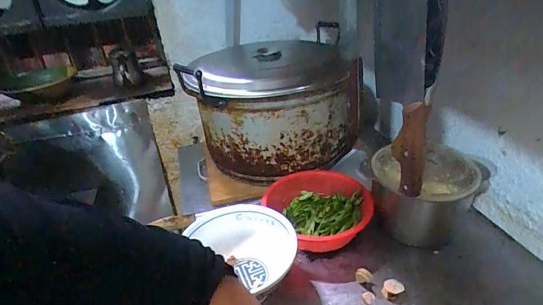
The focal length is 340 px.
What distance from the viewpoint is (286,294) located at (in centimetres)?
56.3

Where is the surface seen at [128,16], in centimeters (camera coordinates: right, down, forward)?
(-48.6, -46.3, 116.3)

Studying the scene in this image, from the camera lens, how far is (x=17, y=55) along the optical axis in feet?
3.424

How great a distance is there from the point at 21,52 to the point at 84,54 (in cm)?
19.7

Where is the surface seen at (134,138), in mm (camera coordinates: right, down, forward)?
(-434, -43, 1082)

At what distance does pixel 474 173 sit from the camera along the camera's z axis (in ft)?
1.960

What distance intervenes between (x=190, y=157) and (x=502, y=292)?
33.19 inches

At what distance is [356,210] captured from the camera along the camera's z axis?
0.662 metres

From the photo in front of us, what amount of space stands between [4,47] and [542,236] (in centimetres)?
146.2

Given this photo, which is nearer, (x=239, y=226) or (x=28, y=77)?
(x=239, y=226)

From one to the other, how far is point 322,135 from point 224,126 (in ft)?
0.717

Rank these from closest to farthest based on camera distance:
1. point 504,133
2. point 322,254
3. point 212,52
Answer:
1. point 322,254
2. point 504,133
3. point 212,52

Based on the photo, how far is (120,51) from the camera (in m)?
1.107

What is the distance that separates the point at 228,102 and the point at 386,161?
1.085 feet

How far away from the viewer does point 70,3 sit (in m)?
1.106

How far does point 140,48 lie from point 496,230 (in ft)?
3.918

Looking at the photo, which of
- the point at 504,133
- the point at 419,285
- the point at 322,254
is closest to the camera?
the point at 419,285

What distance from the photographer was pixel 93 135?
107.0 cm

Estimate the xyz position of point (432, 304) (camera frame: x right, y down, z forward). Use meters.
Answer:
(0.250, 0.236, 0.532)

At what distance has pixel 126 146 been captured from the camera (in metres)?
1.099

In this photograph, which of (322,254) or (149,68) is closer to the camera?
(322,254)

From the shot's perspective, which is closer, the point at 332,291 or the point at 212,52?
the point at 332,291

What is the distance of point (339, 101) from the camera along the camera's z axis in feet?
2.441
